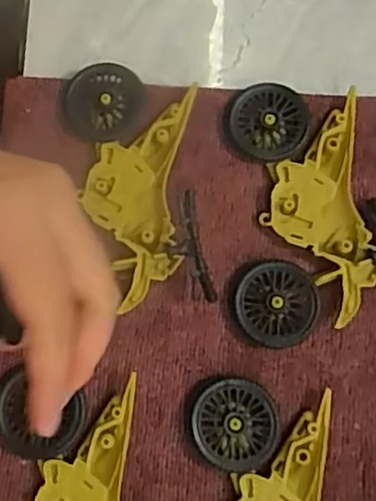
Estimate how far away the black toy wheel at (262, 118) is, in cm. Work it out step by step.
Endpoints: (224, 122), (311, 122)
Real span ≈ 4.1 cm
Span in the image = 311 - 224 = 87 px
Focal length ≈ 670 px
Distance = focal length × real span / span in the image = 670 × 4.1 / 87 = 31.6 cm
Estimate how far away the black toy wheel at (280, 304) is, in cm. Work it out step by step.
Endpoints: (228, 304), (320, 304)
Real span ≈ 4.0 cm
Span in the image = 320 - 228 = 92 px
Distance = focal length × real span / span in the image = 670 × 4.0 / 92 = 29.1 cm
